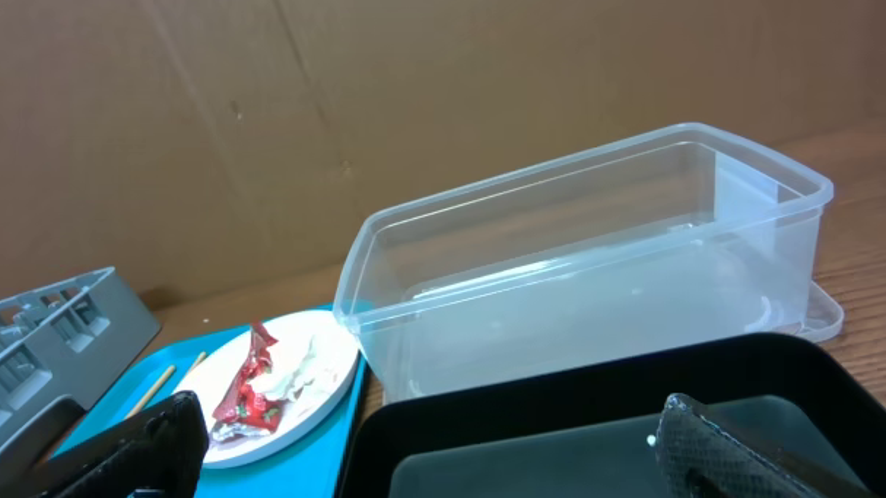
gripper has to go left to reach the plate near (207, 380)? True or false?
True.
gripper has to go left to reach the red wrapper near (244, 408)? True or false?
True.
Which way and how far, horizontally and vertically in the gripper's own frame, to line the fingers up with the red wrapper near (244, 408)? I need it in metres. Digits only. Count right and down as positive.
(-0.155, 0.216)
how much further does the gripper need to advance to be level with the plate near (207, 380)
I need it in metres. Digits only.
0.292
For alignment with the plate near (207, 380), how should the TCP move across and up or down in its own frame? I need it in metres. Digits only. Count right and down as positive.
(-0.219, 0.241)
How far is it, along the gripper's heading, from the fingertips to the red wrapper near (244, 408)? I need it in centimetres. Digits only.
22.8
